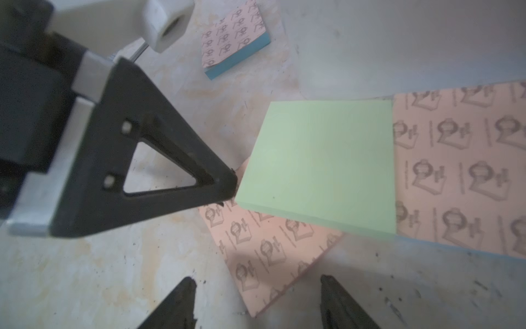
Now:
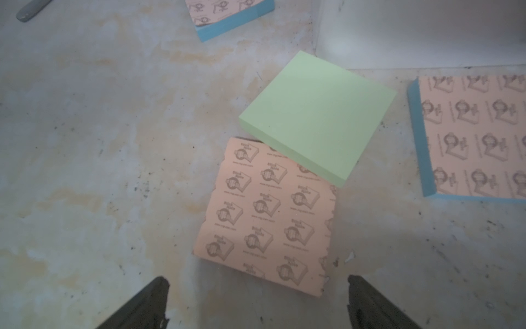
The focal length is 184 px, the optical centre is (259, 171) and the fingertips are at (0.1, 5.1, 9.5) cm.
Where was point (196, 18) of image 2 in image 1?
[205, 62]
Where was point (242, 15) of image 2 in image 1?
[241, 53]
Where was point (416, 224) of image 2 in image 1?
[369, 267]
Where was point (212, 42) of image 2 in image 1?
[218, 78]
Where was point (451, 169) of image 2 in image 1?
[416, 205]
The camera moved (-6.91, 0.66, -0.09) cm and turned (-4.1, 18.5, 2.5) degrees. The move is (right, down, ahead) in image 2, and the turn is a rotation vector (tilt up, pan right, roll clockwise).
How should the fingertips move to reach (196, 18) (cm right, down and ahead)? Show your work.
In image 1: (205, 62)
Lens distortion: small
Corrected for the turn = (205, 62) rotated by (4.1, -18.5, -2.5) degrees = (119, 26)
Disparity in x = 119 - 196 = -77 px
Pixels from centre = 119 - 259 = -140 px
Depth = (focal length * move right - pixels from centre * move ahead) / disparity = (184 * (-6.91) - (-140) * (-0.09)) / (-77) = (-1271.44 - 12.6) / (-77) = -1284.04 / (-77) = 16.7 cm
Right of the camera: about -5.7 cm
Down from the camera: about -13.0 cm
From the fingertips = (right, down, depth) - fingertips = (-5.7, -13.0, 16.7) - (0.1, 5.1, 9.5) = (-5.8, -18.1, 7.2) cm
Would the fingertips close on that exact spot? no
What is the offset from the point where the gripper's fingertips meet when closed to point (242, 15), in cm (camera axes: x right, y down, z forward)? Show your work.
In image 1: (241, 53)
Lens distortion: small
Corrected for the turn = (241, 53) rotated by (4.1, -18.5, -2.5) degrees = (167, 23)
Disparity in x = 167 - 242 = -75 px
Pixels from centre = 167 - 259 = -92 px
Depth = (focal length * move right - pixels from centre * move ahead) / disparity = (184 * (-6.91) - (-92) * (-0.09)) / (-75) = (-1271.44 - 8.28) / (-75) = -1279.72 / (-75) = 17.1 cm
Right of the camera: about -1.5 cm
Down from the camera: about -13.5 cm
From the fingertips = (right, down, depth) - fingertips = (-1.5, -13.5, 17.1) - (0.1, 5.1, 9.5) = (-1.6, -18.6, 7.6) cm
Would the fingertips close on that exact spot? no
